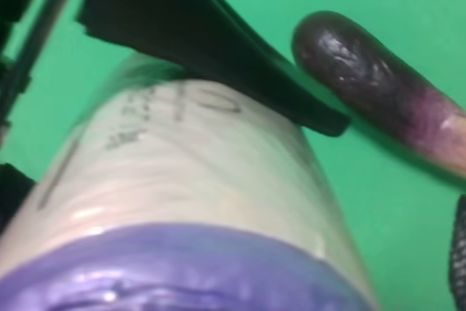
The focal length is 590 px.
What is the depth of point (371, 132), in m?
0.363
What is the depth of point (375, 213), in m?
0.356
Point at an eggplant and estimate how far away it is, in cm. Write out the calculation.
Location: (332, 48)
Edges: (389, 136), (431, 83)
Size in the image = √((431 − 389)² + (136 − 83)²) = 68 px
Physical size ≈ 3.7 cm
Distance from the camera = focal length × physical size ÷ size in the image = 590 × 3.7 ÷ 68 = 32.1 cm
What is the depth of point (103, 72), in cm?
43.9
